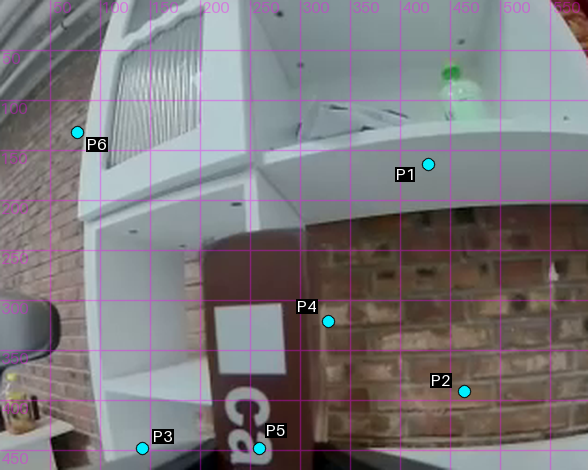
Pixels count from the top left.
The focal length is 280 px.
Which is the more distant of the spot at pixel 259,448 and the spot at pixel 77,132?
spot at pixel 77,132
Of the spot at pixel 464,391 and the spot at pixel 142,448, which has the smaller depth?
spot at pixel 142,448
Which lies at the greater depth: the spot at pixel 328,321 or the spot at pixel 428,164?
spot at pixel 328,321
